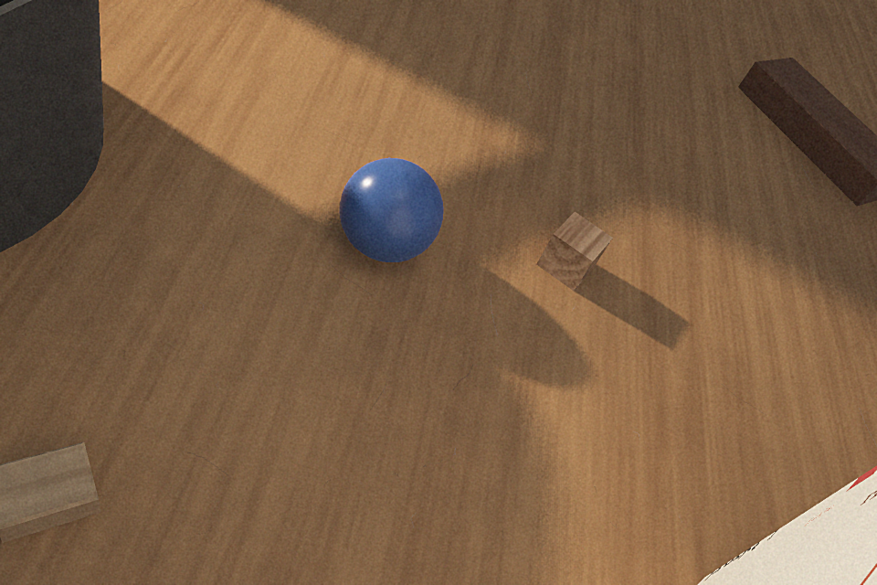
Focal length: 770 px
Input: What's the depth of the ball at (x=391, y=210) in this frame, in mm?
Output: 298
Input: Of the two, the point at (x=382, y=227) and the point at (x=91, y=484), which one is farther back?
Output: point at (x=382, y=227)
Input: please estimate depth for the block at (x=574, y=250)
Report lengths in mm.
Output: 337
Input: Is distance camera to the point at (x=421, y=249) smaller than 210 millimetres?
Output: no
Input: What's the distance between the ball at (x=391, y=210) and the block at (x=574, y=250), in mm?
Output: 87
